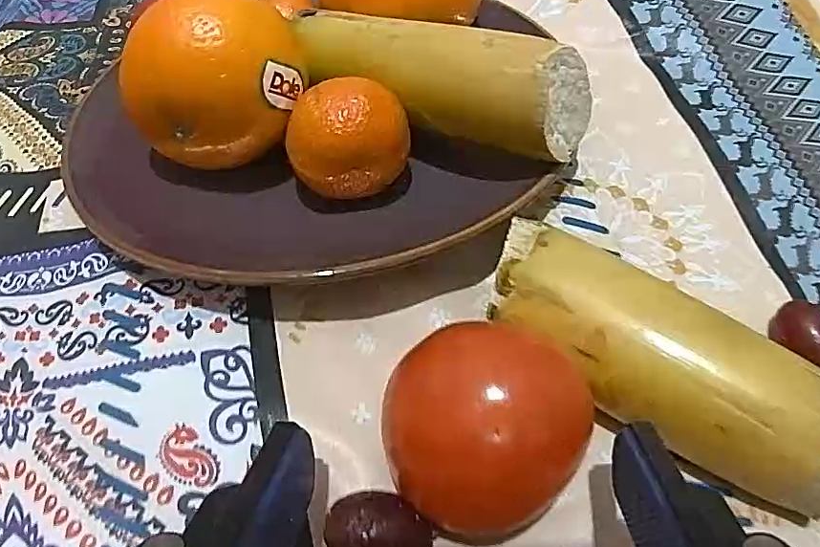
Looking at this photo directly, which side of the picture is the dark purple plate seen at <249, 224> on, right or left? Left
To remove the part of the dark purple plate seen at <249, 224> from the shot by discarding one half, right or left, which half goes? Left
